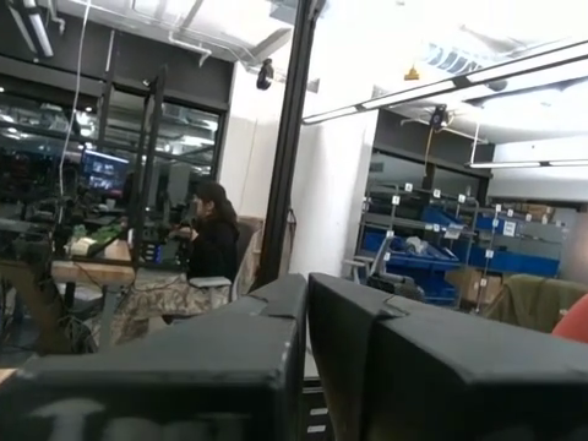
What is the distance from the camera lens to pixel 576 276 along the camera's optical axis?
4794mm

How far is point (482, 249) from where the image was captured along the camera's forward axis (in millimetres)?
5173

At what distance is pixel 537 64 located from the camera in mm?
2429

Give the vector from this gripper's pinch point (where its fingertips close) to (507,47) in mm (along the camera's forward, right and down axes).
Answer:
(3345, 1802, -1489)

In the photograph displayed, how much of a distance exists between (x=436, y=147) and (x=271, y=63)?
239.0cm

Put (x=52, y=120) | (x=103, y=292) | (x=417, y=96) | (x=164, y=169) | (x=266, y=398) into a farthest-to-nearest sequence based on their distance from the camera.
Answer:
(x=164, y=169) → (x=52, y=120) → (x=417, y=96) → (x=103, y=292) → (x=266, y=398)

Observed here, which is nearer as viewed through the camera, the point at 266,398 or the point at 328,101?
the point at 266,398

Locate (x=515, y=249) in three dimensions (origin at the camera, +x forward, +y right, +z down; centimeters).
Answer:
(509.7, 275.8, 36.2)

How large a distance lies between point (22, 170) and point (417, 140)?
4.577 meters

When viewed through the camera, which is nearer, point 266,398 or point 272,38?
point 266,398

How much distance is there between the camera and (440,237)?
5170 mm

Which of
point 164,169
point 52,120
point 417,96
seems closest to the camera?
point 417,96

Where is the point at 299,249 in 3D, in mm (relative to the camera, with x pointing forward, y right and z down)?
(4766, 57, 346)

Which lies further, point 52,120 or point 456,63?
point 52,120

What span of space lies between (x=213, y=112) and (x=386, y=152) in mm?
2218

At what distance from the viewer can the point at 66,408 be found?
33 millimetres

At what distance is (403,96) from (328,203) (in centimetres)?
153.3

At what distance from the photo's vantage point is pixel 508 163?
5.182 metres

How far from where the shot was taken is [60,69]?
403.5 cm

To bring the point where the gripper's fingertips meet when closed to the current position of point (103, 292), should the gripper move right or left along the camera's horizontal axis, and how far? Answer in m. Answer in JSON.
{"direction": "left", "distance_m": 0.920}

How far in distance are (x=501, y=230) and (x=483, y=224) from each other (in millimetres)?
232

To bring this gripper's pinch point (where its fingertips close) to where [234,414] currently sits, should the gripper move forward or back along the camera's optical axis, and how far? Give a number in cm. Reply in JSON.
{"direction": "back", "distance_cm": 7.5}

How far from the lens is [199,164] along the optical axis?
185.56 inches

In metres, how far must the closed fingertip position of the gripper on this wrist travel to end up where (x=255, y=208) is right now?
4.591

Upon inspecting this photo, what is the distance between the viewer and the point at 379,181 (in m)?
5.049

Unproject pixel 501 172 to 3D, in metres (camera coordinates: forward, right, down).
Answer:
(5.280, 2.681, -0.626)

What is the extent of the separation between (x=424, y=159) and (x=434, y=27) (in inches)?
84.34
